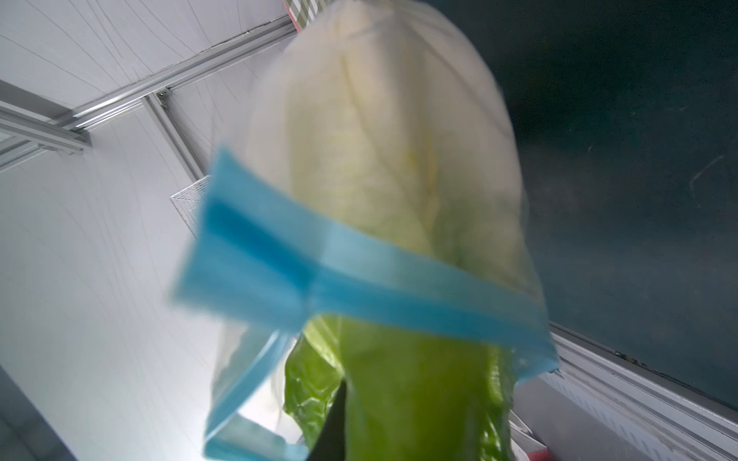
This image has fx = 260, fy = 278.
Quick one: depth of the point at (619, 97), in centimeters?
Its depth is about 15.6 centimeters.
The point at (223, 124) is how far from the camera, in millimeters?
The camera is 666 millimeters from the point at (223, 124).
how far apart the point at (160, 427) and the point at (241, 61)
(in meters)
Just about 0.886 meters.
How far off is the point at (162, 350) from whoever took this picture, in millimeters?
The depth is 639 millimeters.
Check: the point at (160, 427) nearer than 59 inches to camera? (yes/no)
yes
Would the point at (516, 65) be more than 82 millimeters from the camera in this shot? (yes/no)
yes
